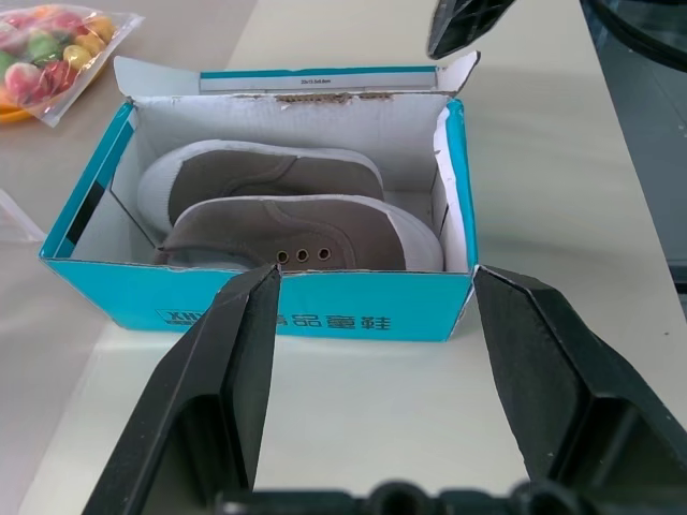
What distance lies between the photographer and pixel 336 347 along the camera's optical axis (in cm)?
23.9

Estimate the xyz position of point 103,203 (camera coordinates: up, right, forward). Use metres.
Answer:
(0.029, -0.124, 0.217)

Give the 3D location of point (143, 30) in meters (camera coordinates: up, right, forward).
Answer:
(0.236, -0.205, 0.425)

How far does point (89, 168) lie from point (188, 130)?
6.0cm

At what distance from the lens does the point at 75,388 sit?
24.2 cm

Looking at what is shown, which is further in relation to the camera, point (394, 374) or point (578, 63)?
point (578, 63)

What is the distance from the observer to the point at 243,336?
6.8 cm

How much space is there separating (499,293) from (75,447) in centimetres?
24.4

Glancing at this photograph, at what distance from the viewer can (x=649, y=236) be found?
0.888ft

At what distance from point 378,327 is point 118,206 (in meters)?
0.155

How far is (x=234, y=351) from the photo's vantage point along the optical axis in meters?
0.065

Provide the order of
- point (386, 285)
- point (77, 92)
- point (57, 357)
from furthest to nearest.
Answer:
point (77, 92), point (57, 357), point (386, 285)

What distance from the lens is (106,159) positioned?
0.220m

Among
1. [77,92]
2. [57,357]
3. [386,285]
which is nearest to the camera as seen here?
[386,285]

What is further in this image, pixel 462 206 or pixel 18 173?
pixel 18 173

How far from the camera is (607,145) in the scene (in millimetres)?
316

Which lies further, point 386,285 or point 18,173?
point 18,173

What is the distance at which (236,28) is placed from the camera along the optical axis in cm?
42.3

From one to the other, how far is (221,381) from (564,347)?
0.172ft

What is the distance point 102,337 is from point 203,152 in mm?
131

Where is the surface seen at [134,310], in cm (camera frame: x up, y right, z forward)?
(-2.7, -11.2, 22.4)

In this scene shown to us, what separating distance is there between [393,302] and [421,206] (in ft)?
0.337

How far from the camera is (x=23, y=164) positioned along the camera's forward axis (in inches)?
12.49
